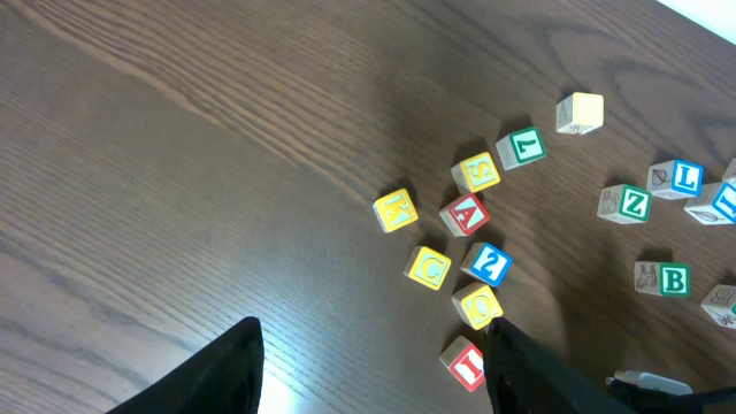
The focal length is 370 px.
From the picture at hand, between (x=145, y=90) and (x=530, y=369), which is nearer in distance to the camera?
(x=530, y=369)

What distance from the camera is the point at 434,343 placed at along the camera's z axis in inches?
13.80

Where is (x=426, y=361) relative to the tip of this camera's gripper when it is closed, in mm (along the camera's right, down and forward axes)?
(53, 110, 253)

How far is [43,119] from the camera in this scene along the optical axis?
342 mm

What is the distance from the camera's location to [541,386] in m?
0.065

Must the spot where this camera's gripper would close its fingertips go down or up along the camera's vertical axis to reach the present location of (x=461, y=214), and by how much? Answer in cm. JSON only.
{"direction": "up", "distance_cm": 2.8}

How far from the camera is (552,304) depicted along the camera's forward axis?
1.190 ft

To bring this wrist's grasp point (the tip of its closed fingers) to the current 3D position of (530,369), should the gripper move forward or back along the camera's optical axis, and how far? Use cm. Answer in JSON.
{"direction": "back", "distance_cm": 2.6}

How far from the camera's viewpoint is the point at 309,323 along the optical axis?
0.343 metres

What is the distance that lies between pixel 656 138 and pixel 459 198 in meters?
0.235

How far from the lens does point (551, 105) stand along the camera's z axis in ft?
1.254

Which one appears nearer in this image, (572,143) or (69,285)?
(69,285)

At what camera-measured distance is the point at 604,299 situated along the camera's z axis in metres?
0.367

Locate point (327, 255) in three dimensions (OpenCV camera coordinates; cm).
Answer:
(-4.1, 4.5, 35.0)

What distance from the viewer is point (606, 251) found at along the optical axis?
1.221ft

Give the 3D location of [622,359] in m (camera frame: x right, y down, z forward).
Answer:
(0.247, 0.149, 0.363)

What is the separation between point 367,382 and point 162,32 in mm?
386

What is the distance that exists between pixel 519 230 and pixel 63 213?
42.6cm

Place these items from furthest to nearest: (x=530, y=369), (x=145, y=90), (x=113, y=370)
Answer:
(x=145, y=90) → (x=113, y=370) → (x=530, y=369)

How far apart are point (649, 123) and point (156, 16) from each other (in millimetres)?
511

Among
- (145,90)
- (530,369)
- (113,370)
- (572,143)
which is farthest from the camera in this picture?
(572,143)

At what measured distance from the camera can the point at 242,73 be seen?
361mm

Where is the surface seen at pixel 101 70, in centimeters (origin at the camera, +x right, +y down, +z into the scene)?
(-25.5, -13.0, 35.1)

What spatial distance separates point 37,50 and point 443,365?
483 mm

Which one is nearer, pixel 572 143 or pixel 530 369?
pixel 530 369

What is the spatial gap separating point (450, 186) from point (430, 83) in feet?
0.348

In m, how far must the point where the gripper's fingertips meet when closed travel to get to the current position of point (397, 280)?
0.262
